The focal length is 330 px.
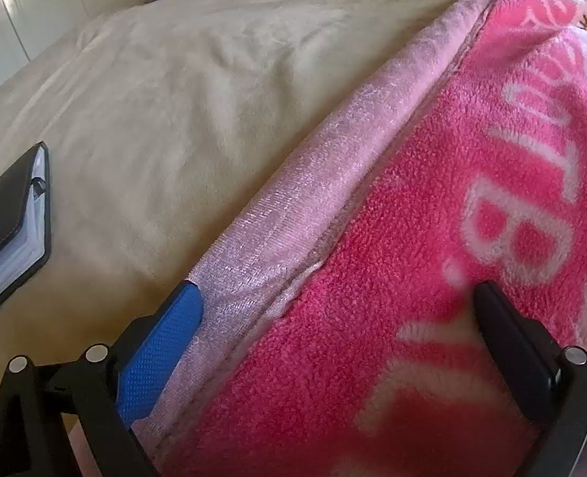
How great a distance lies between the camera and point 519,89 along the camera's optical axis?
0.126 m

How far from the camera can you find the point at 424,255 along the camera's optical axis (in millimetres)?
101

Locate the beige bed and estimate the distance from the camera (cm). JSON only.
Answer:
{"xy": [186, 70], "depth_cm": 23.5}

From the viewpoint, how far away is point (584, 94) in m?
0.115

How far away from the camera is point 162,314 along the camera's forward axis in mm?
88

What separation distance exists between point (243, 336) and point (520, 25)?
0.946ft

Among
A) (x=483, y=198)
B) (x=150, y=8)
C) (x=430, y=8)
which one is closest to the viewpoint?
(x=483, y=198)

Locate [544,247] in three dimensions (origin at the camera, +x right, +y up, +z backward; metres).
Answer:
(0.088, -0.006, -0.091)

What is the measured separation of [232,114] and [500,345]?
0.578 feet

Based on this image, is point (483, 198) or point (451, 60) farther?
point (451, 60)

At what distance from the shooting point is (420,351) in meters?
0.085

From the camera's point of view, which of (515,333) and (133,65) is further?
(133,65)

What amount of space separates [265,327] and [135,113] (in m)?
0.195

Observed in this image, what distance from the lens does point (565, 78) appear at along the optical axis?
0.123 meters

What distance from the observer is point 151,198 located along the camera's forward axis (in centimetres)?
15.5

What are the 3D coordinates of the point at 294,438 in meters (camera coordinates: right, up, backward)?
(-0.001, -0.054, -0.076)

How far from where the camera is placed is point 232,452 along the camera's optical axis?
75 millimetres

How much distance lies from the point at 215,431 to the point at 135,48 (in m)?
0.392
